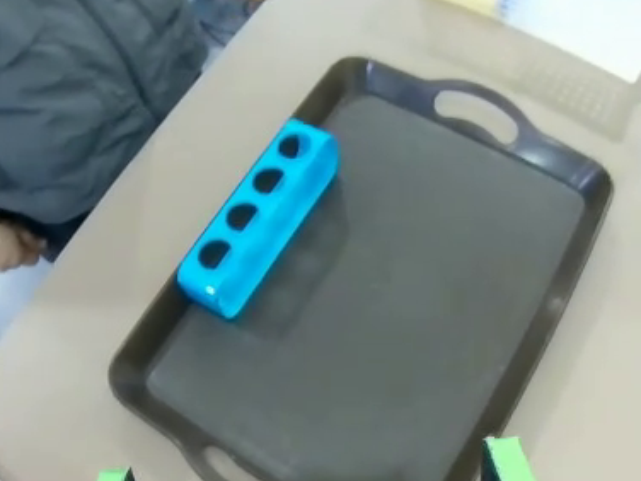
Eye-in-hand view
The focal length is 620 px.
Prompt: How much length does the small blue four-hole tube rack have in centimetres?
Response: ~17.4 cm

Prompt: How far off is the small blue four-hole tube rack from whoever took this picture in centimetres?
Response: ~47.8 cm

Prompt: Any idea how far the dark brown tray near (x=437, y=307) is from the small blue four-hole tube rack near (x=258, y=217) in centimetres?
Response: ~16.1 cm

